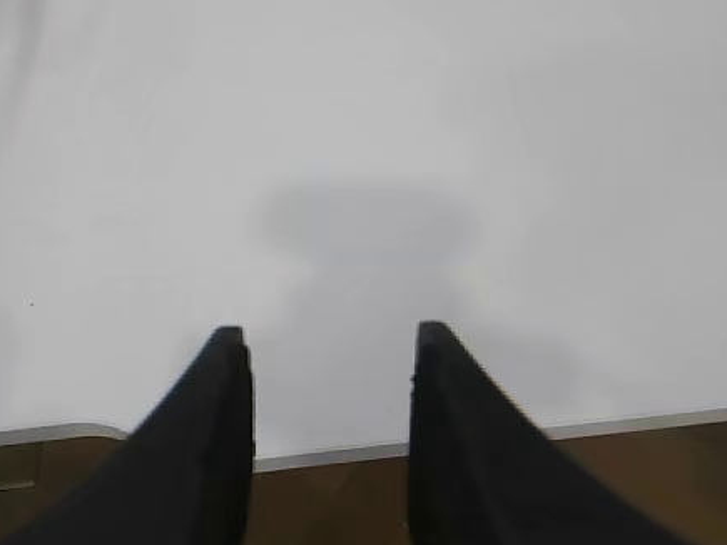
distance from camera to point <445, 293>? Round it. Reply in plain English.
I'd say 0.39 metres.
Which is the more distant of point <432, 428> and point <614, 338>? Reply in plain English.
It's point <614, 338>.
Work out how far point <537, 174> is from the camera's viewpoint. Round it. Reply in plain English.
The depth is 0.42 metres.
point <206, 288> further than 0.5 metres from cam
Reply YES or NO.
NO
